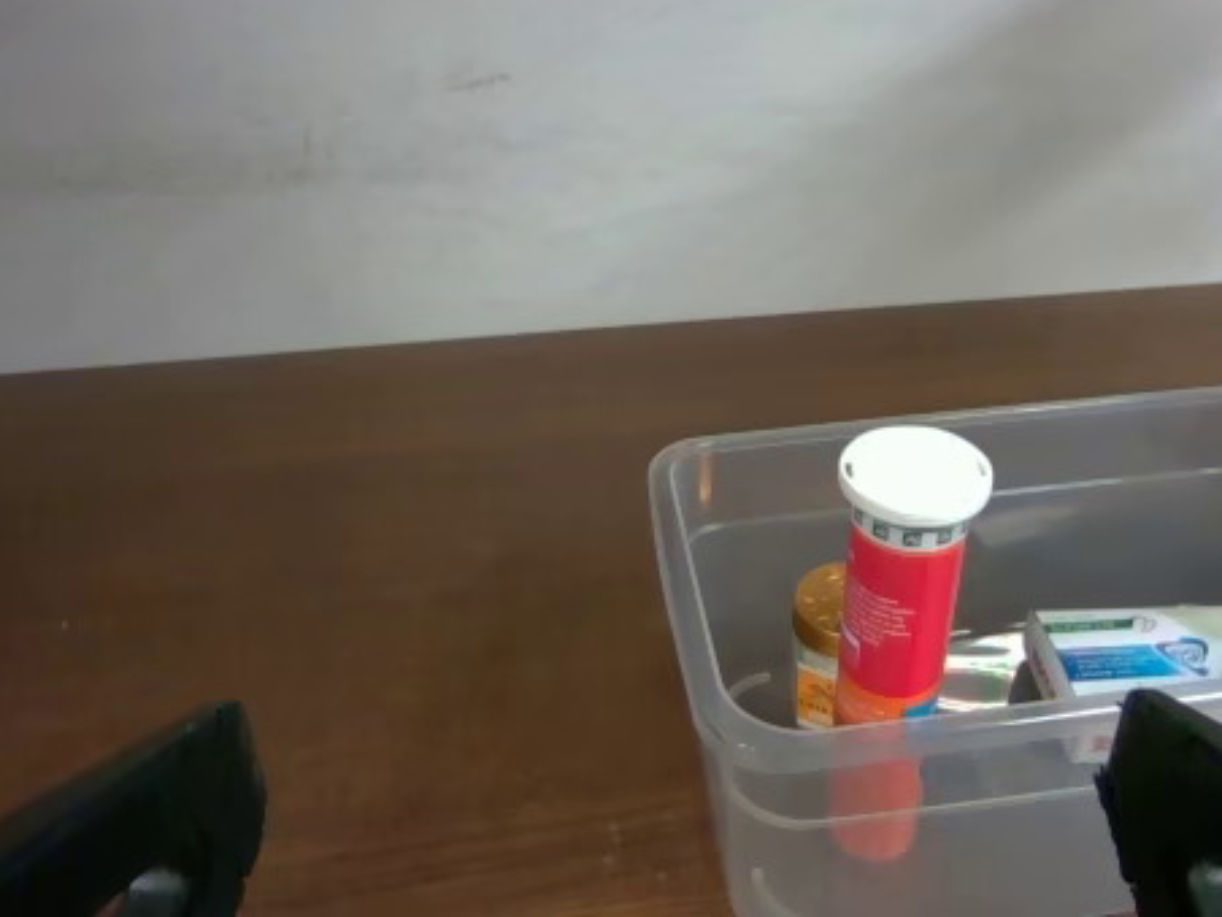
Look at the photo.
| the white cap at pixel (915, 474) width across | 0.034 metres. |
